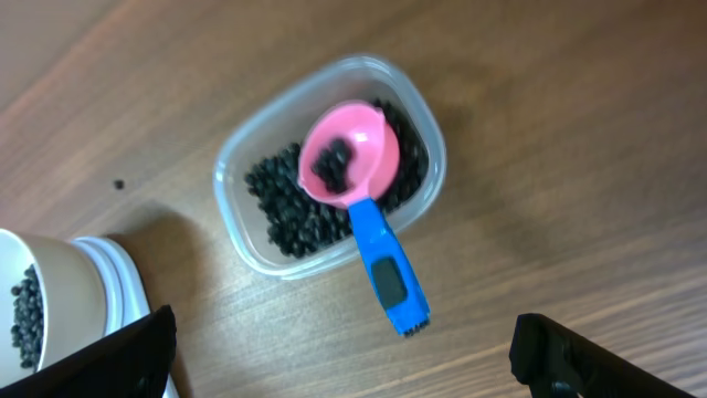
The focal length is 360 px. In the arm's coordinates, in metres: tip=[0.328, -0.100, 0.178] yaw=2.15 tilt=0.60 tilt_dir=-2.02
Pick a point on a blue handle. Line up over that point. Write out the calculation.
Blue handle: at (391, 274)
Going straight down, the gripper lands at: (413, 280)
Error right in the image ≈ -0.012 m
Error up in the image ≈ 0.002 m
Image right, in the arm's axes = (cos(yaw), sin(yaw)) = (cos(2.15), sin(2.15)) = (-0.547, 0.837)
Image up, in the arm's axes = (-sin(yaw), cos(yaw)) = (-0.837, -0.547)
Move = error right * image right + error up * image up = -0.012 * (-0.547, 0.837) + 0.002 * (-0.837, -0.547) = (0.005, -0.011) m
Goal = tip + move = (0.328, -0.100) + (0.005, -0.011) = (0.333, -0.111) m
Length of the move = sqrt(0.005^2 + (-0.011)^2) = 0.012 m
Lined up before moving (within 0.02 m)? 0.012 < 0.02, so yes
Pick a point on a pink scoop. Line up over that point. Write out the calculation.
Pink scoop: at (351, 122)
Going straight down, the gripper lands at: (413, 280)
Error right in the image ≈ -0.054 m
Error up in the image ≈ 0.105 m
Image right, in the arm's axes = (cos(yaw), sin(yaw)) = (cos(2.15), sin(2.15)) = (-0.547, 0.837)
Image up, in the arm's axes = (-sin(yaw), cos(yaw)) = (-0.837, -0.547)
Move = error right * image right + error up * image up = -0.054 * (-0.547, 0.837) + 0.105 * (-0.837, -0.547) = (-0.058, -0.103) m
Goal = tip + move = (0.328, -0.100) + (-0.058, -0.103) = (0.270, -0.203) m
Length of the move = sqrt((-0.058)^2 + (-0.103)^2) = 0.118 m
Lined up before moving (within 0.02 m)? 0.118 >= 0.02, so no
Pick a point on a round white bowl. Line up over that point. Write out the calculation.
Round white bowl: at (67, 274)
Going straight down, the gripper lands at: (413, 280)
Error right in the image ≈ -0.304 m
Error up in the image ≈ -0.017 m
Image right, in the arm's axes = (cos(yaw), sin(yaw)) = (cos(2.15), sin(2.15)) = (-0.547, 0.837)
Image up, in the arm's axes = (-sin(yaw), cos(yaw)) = (-0.837, -0.547)
Move = error right * image right + error up * image up = -0.304 * (-0.547, 0.837) + (-0.017) * (-0.837, -0.547) = (0.181, -0.245) m
Goal = tip + move = (0.328, -0.100) + (0.181, -0.245) = (0.509, -0.345) m
Length of the move = sqrt(0.181^2 + (-0.245)^2) = 0.305 m
Lined up before moving (within 0.02 m)? 0.305 >= 0.02, so no
